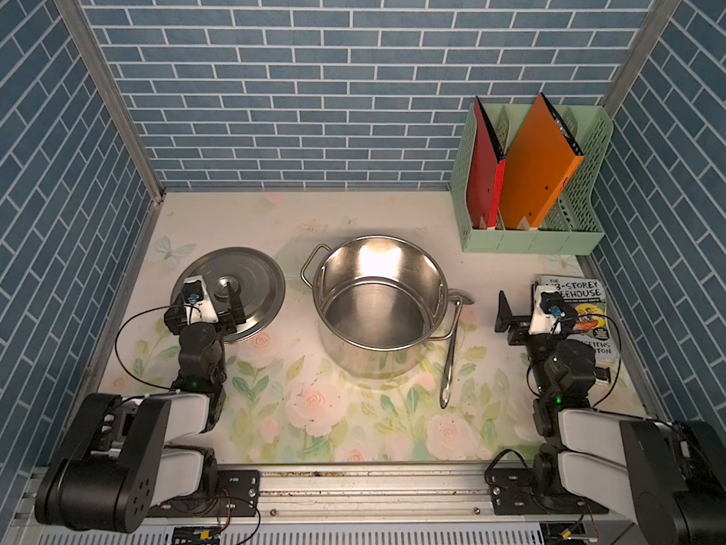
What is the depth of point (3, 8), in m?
0.705
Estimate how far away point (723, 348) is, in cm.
75.0
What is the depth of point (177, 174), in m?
1.219
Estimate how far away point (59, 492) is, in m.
0.414
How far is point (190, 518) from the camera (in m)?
0.716
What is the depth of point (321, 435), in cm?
81.2
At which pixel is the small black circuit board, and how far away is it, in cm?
(206, 538), 72.4 cm
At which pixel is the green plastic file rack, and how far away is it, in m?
(572, 224), 1.152 m
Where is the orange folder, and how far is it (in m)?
(538, 165), 1.019 m
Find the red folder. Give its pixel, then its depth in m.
(485, 183), 1.035 m
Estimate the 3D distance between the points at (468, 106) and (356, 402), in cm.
73.3
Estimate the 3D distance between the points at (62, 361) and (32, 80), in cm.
54.2
